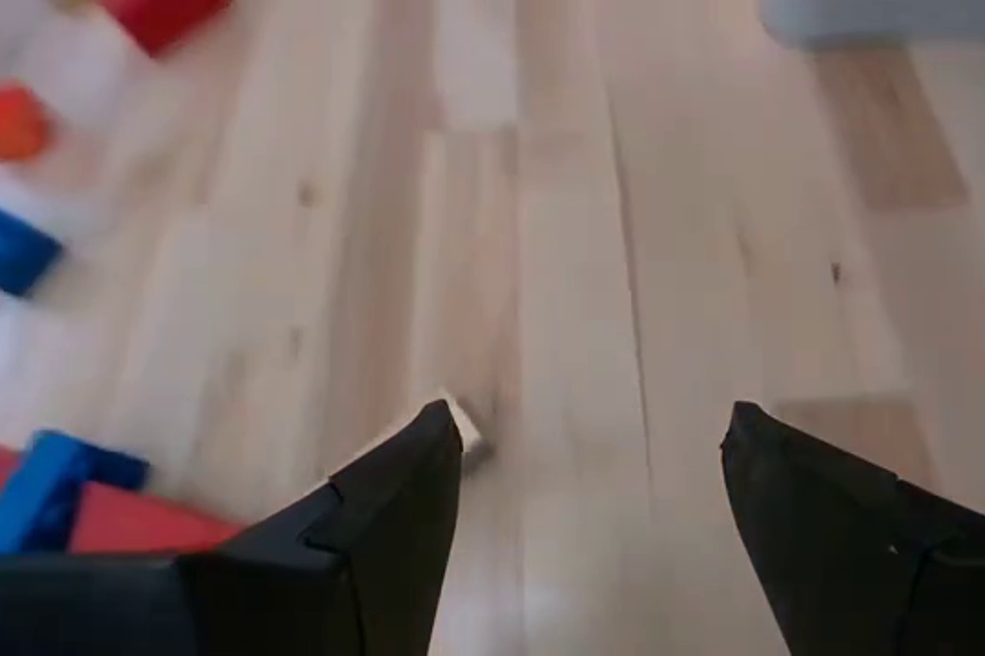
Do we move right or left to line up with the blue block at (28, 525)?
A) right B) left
B)

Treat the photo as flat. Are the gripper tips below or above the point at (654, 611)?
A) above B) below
A)

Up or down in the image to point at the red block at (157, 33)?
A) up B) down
A)

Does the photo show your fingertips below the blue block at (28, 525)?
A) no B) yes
A)

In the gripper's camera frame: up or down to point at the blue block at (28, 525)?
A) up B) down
B)

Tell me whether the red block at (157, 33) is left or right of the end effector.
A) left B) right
A)

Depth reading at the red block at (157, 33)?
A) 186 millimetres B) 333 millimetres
B)

